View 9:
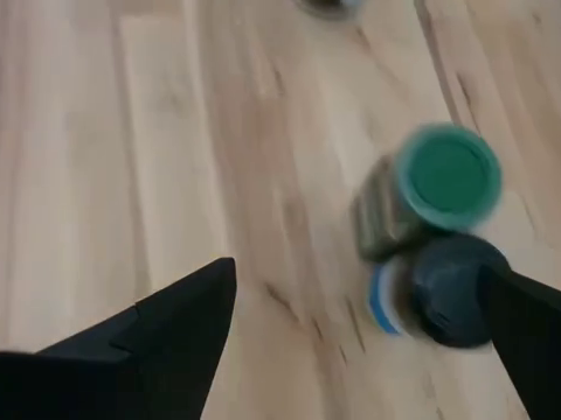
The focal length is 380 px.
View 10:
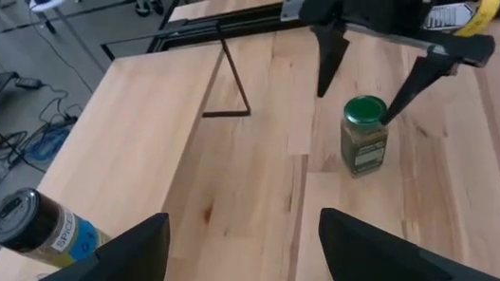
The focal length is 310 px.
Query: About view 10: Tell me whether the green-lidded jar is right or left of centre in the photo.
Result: right
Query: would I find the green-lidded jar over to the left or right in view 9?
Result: right
